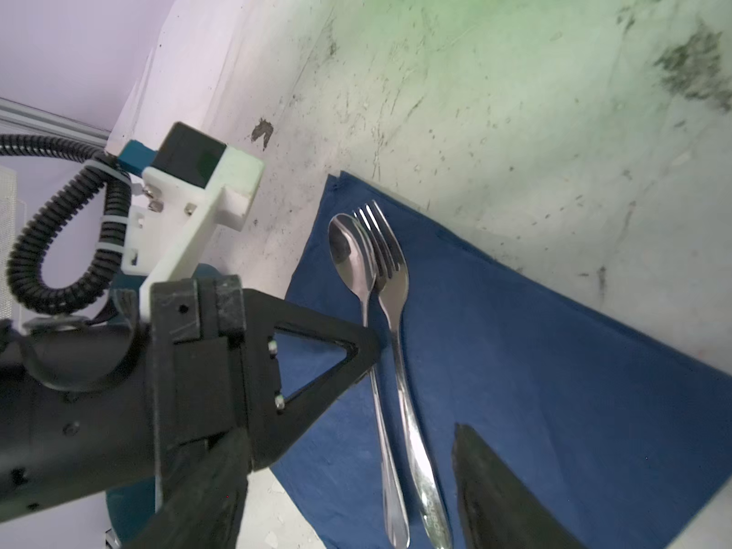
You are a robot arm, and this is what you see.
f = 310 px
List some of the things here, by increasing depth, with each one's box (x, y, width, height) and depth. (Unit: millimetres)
silver fork: [354, 201, 98, 348]; 171 mm
silver spoon: [328, 214, 81, 335]; 182 mm

